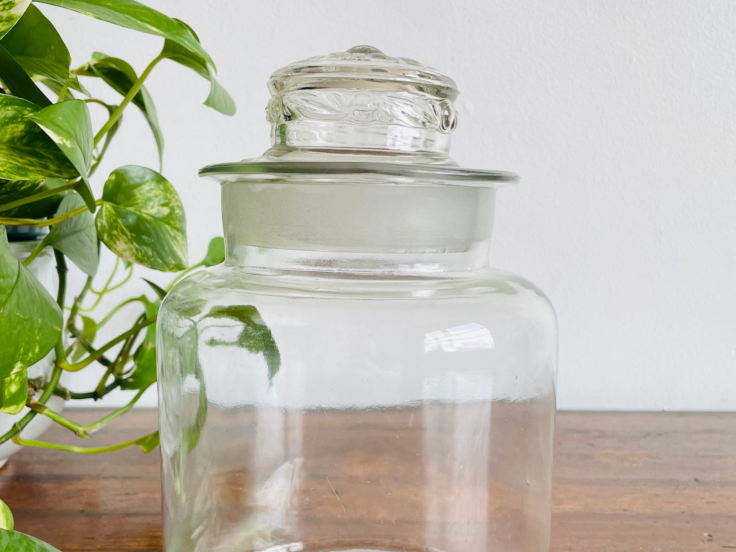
estimated 3D distance, the jar neck at (356, 227) to the glass lid at (359, 124) ... 1.5 in
camera-to-ribbed glass lid rim distance ... 16.1 in
camera range to the jar neck ... 17.4 in
true distance the surface at (469, 401) to the ribbed glass lid rim at (357, 170) ... 4.6 in
